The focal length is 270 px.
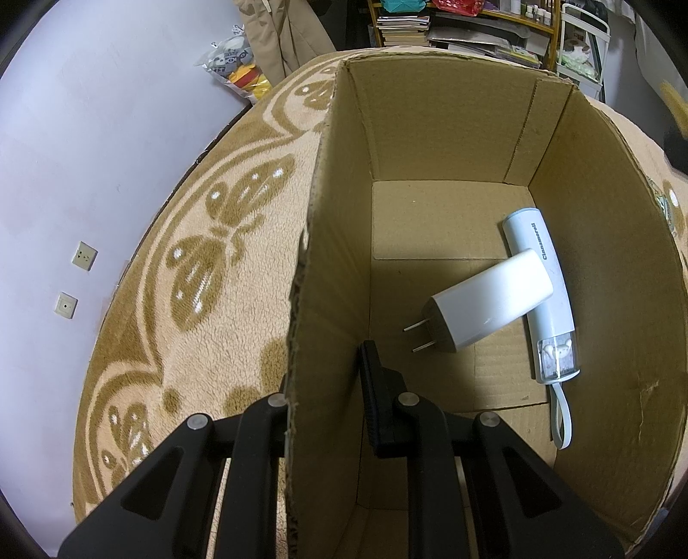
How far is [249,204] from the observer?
23.9 centimetres

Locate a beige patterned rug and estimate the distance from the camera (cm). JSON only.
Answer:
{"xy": [207, 275], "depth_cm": 22.0}

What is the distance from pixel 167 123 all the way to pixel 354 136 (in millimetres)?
1048

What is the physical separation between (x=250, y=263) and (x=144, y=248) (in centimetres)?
19.7

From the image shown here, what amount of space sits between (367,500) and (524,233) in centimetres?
19.0

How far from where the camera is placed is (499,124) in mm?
123

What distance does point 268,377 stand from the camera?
167mm

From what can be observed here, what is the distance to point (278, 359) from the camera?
17.0 centimetres

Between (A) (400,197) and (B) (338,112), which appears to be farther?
(A) (400,197)

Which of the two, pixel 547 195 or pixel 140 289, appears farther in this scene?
pixel 140 289

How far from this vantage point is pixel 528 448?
0.05m

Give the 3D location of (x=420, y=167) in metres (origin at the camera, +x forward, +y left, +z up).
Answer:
(0.179, -0.059, 0.085)

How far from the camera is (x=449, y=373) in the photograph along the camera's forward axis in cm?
14.1

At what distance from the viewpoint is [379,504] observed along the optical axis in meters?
0.12

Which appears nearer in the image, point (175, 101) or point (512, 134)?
point (512, 134)

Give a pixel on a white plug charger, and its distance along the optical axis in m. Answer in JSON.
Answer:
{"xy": [486, 308], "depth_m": 0.107}

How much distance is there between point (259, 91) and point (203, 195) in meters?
0.89

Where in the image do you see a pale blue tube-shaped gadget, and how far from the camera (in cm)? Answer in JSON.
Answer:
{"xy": [554, 314], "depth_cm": 11.2}

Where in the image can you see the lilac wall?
(86,129)

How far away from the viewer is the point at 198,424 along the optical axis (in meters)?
0.06

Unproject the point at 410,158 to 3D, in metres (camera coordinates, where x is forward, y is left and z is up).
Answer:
(0.171, -0.050, 0.088)
